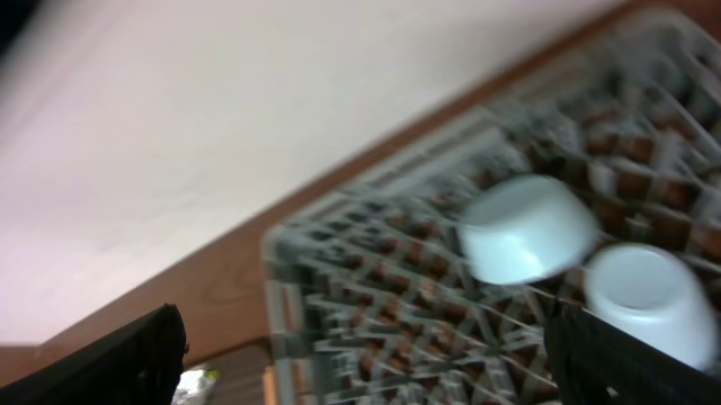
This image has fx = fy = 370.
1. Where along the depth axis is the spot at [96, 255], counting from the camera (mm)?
Close to 672 millimetres.
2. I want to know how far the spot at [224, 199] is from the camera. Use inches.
23.8 inches, roughly.
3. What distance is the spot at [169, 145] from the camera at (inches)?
Maybe 18.5 inches.
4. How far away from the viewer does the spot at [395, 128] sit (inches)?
Close to 21.2 inches.
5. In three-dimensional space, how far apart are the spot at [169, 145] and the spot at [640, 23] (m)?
I'd say 0.517 metres.
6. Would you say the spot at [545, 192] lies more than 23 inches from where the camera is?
no
